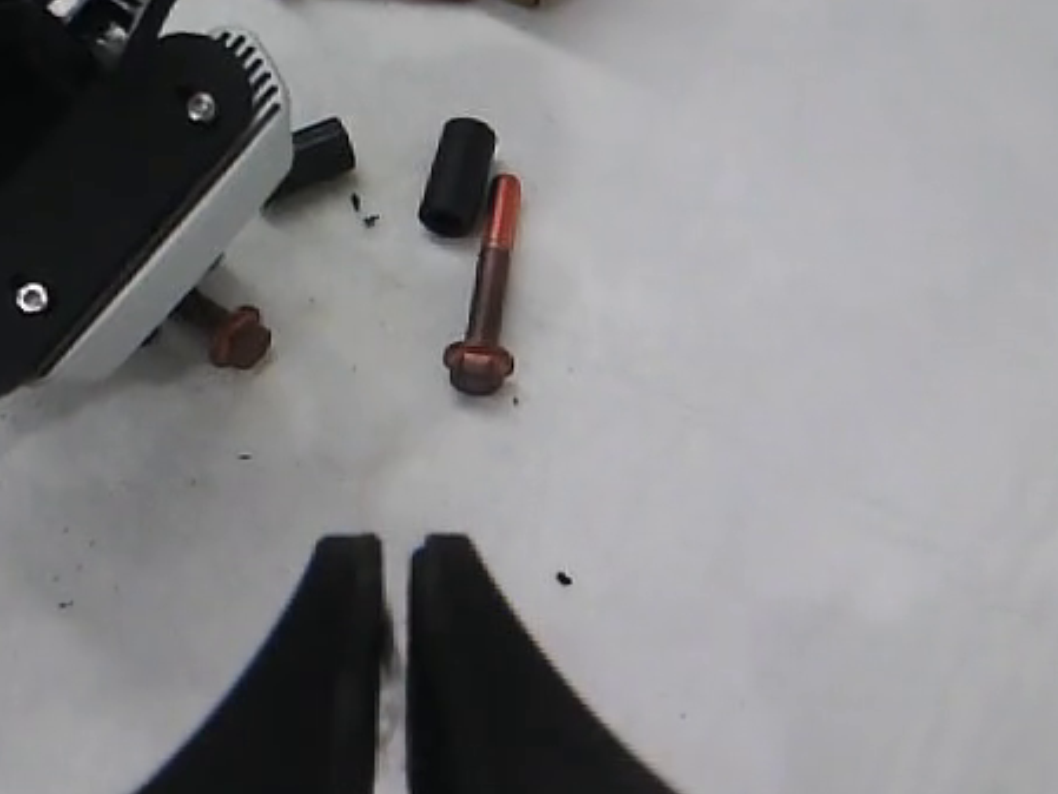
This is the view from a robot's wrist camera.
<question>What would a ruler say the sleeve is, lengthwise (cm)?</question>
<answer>4 cm</answer>
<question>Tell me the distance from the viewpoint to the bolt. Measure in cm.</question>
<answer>34 cm</answer>
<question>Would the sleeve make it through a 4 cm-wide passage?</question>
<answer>Yes</answer>
